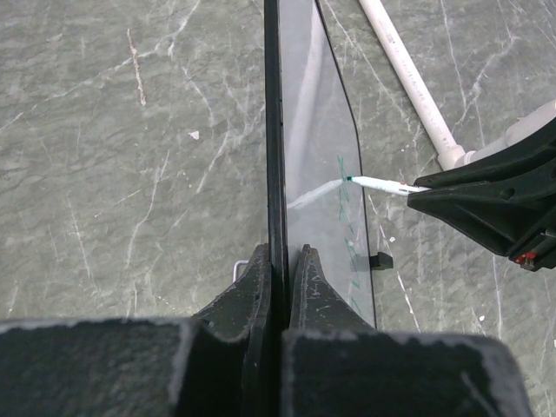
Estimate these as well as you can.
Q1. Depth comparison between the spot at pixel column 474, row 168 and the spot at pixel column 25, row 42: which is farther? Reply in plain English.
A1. The spot at pixel column 25, row 42 is farther.

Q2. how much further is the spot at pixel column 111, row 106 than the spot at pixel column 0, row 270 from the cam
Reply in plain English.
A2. Something like 6.5cm.

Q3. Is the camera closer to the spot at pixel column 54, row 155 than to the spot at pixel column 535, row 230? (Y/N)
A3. N

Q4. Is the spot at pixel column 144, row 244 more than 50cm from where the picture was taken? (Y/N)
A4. N

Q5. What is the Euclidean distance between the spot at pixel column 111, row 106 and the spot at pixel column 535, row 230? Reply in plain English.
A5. It's about 42.2cm.

